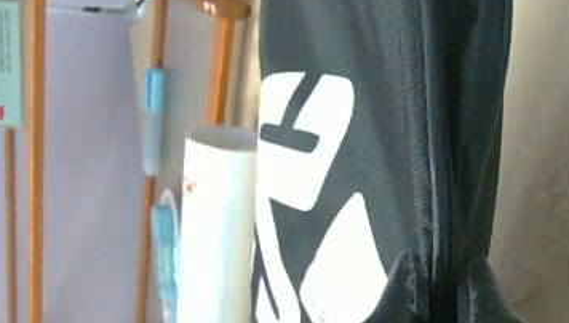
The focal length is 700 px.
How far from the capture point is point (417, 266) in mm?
129

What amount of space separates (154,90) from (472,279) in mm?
674

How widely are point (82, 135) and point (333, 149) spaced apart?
2.539 feet

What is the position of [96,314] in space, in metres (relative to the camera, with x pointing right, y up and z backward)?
(-0.220, -0.186, -0.909)

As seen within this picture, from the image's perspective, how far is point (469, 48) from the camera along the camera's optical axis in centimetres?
13.1

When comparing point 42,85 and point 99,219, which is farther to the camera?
point 99,219

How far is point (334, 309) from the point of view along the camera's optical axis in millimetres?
189

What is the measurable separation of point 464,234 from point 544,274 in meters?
0.226

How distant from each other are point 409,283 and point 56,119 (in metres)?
0.842

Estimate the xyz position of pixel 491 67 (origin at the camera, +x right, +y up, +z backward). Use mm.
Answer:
(40, 18, -131)

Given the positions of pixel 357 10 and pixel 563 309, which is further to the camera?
pixel 563 309

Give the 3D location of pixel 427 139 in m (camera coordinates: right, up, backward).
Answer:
(0.027, 0.004, -0.129)

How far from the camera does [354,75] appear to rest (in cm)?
17.7

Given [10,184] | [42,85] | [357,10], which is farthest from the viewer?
[10,184]

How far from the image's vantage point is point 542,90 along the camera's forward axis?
0.323 meters

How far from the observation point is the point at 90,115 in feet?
3.041

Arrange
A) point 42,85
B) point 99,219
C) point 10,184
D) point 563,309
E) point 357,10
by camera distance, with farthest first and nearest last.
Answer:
point 99,219, point 10,184, point 42,85, point 563,309, point 357,10

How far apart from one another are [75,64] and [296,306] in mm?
773

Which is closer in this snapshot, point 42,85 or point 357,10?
point 357,10

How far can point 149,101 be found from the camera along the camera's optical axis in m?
0.773

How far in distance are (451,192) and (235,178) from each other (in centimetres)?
44.9

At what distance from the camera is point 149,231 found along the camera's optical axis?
884mm

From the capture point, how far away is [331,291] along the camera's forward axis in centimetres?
19.1
